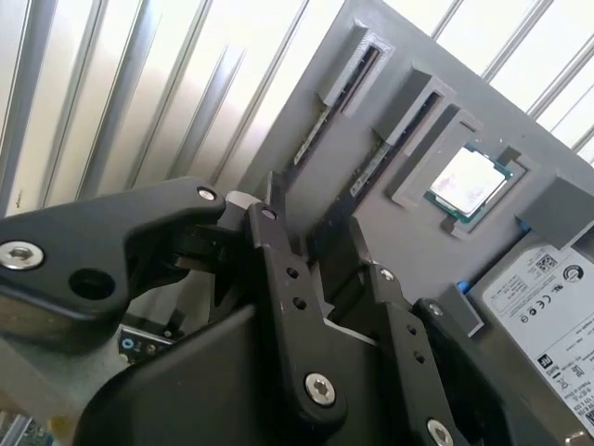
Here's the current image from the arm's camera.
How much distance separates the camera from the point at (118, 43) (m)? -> It's about 0.170 m away.
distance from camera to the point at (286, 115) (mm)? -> Somewhere near 189 mm.
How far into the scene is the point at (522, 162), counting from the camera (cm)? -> Close to 20.1 cm.
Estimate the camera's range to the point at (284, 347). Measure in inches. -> Its depth is about 2.7 in.
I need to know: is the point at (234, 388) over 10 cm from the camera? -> no
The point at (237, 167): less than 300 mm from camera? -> yes
